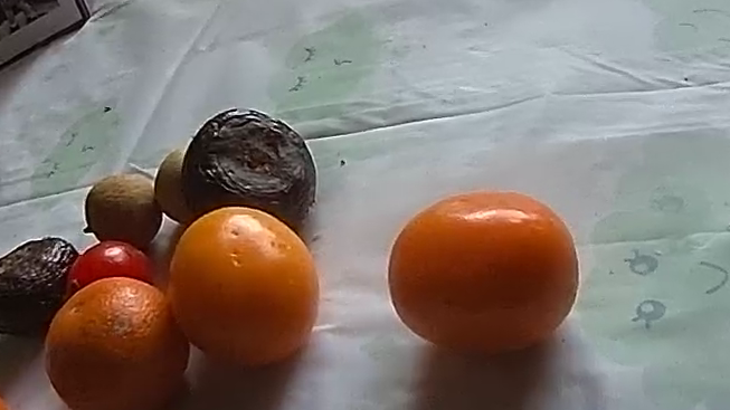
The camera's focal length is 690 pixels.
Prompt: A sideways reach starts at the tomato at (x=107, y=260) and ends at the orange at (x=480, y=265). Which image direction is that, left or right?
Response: Right.

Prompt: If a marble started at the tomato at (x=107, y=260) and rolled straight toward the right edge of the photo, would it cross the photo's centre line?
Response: Yes.

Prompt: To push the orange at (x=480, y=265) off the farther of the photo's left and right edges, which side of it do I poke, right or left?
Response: Right.

